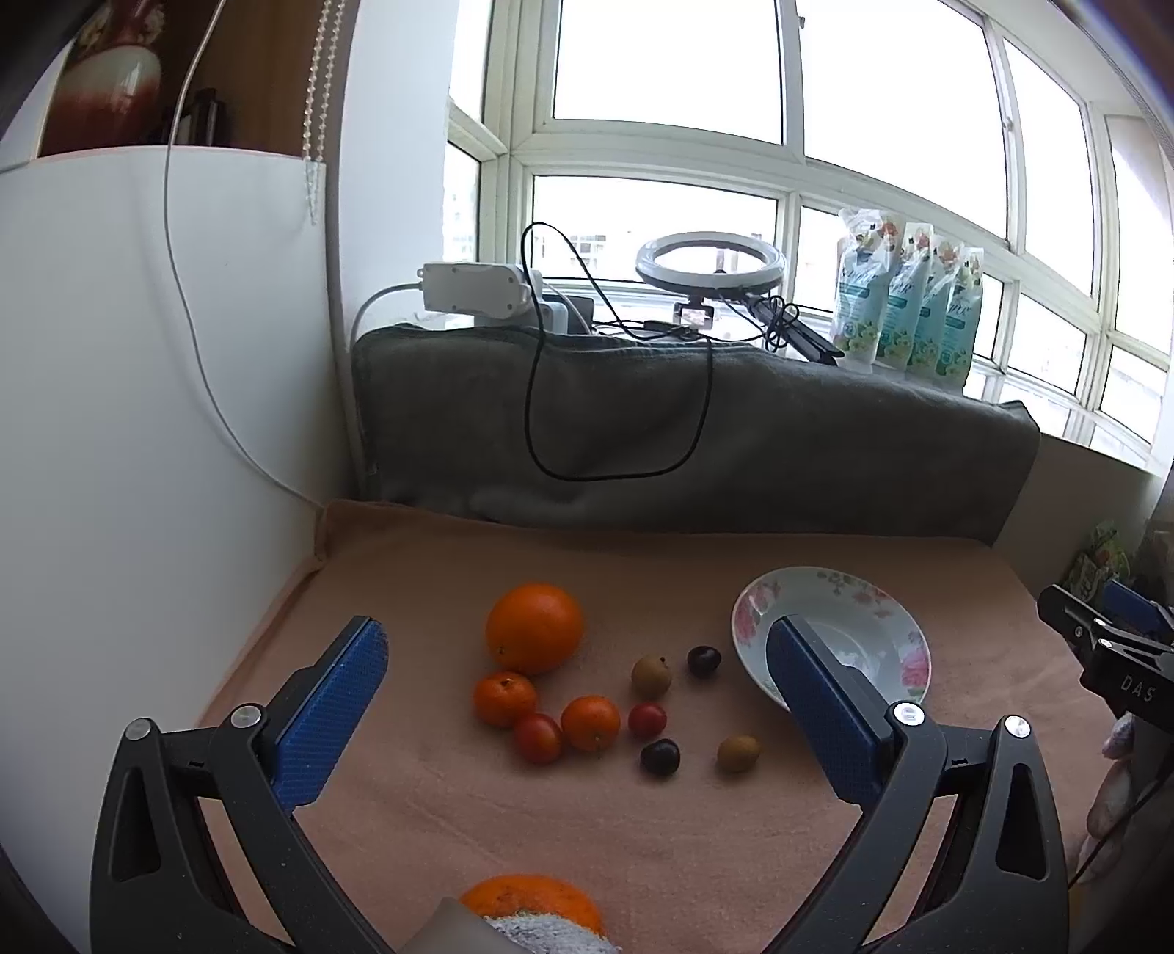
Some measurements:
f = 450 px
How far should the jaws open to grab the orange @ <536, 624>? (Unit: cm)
Around 7.0 cm, I'd say.
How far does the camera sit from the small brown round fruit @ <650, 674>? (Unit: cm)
Looks like 28.8 cm.
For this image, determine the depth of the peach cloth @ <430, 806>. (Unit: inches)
Somewhere near 8.1 in.
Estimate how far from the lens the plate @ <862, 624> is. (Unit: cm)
The plate @ <862, 624> sits about 32.7 cm away.
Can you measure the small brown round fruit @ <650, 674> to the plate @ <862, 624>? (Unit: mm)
Close to 205 mm.
